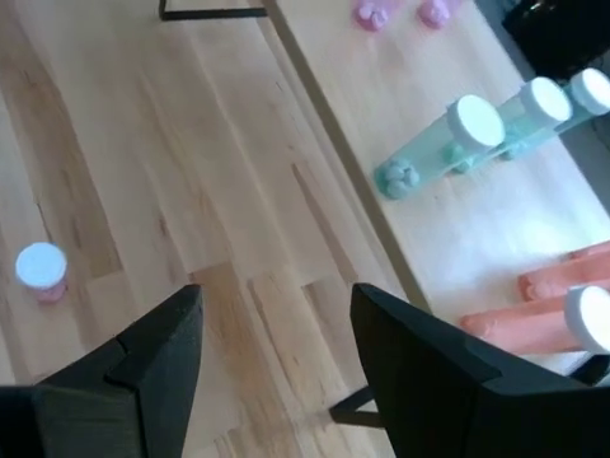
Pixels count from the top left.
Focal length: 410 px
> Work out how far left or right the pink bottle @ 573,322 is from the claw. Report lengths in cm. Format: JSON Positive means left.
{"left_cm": -11.7}
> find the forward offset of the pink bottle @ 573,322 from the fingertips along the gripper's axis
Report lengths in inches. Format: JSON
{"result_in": 1.6}
